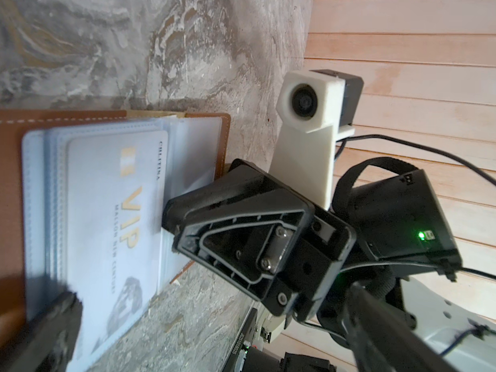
[request] Should someone push the silver card at pixel (104, 212) rightward, as the camera sees it, to bring it within the gripper's reach?
[reply] Yes.
[request] Is the gripper's left side, from the camera's view, the side facing the silver card at pixel (104, 212)?
[reply] Yes.
